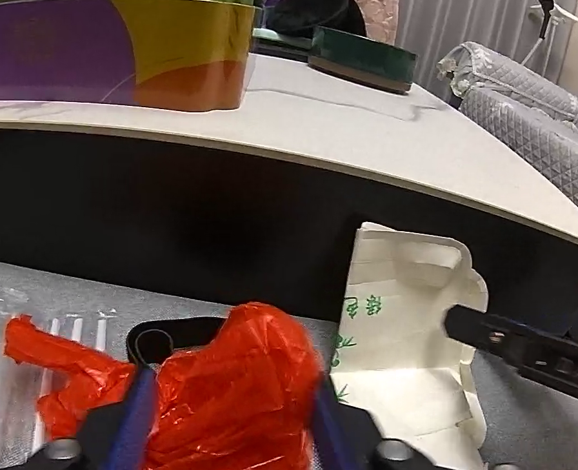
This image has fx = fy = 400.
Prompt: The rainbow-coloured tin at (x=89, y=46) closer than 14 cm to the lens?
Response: no

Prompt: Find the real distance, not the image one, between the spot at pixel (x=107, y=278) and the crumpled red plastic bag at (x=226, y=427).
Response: approximately 15.5 cm

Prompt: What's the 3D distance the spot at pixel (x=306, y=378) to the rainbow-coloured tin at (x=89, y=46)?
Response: approximately 20.1 cm

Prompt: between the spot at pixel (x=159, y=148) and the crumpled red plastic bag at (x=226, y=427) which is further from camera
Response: the spot at pixel (x=159, y=148)

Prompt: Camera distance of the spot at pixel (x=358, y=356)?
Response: approximately 20.1 cm

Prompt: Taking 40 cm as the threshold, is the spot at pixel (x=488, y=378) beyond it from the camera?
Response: no

